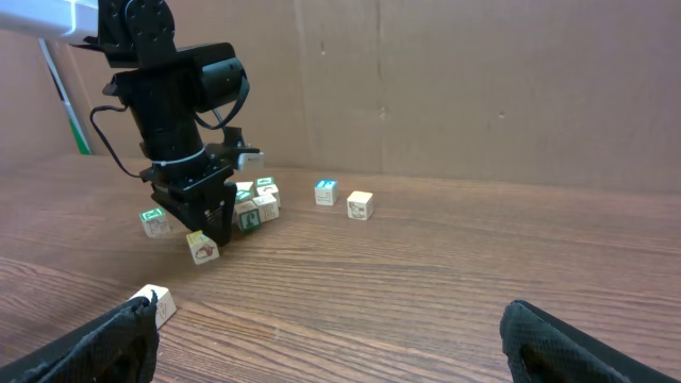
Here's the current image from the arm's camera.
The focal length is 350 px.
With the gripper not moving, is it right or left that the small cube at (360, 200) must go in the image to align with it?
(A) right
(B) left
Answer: (B) left
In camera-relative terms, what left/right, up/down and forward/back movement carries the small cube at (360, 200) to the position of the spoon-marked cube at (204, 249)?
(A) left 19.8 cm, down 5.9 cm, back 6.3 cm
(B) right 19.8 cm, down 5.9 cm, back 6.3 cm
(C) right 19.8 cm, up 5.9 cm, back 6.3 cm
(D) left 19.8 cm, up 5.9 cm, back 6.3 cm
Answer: (A) left 19.8 cm, down 5.9 cm, back 6.3 cm
